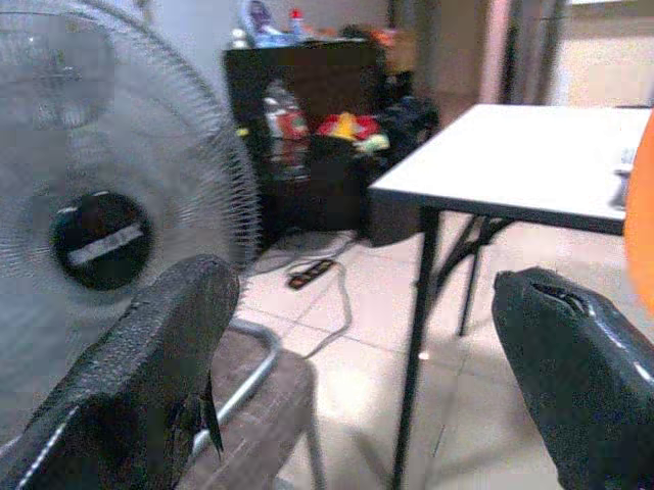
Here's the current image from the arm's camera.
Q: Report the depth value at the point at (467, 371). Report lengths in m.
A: About 0.985 m from the camera.
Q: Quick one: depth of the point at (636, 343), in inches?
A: 2.5 in, roughly.
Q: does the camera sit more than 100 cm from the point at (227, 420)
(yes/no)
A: No.
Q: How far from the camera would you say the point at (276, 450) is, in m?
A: Depth: 0.594 m.
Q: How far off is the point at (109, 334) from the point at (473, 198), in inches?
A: roughly 20.0 in
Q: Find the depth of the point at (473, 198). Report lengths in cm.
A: 52.1 cm from the camera.
